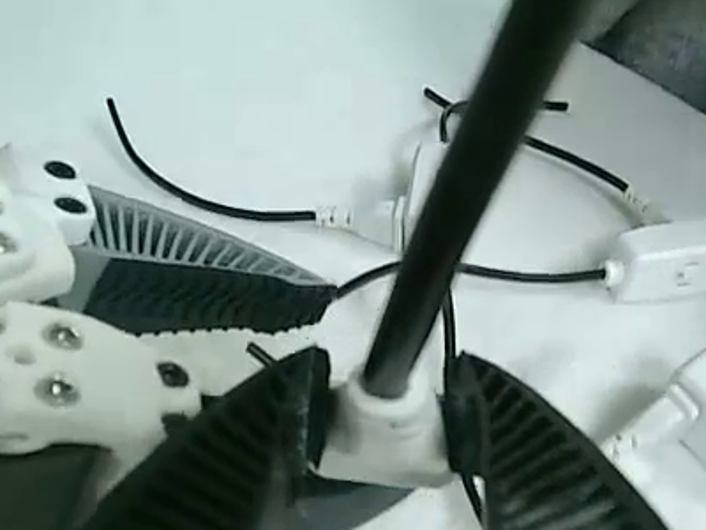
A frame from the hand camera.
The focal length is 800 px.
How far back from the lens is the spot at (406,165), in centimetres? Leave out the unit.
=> 40.1
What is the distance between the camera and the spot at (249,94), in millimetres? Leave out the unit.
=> 428
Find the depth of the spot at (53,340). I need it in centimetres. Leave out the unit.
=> 13.3
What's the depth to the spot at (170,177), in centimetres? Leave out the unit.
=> 37.4
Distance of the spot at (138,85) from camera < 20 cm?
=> no
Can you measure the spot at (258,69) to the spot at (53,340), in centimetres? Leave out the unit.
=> 33.5
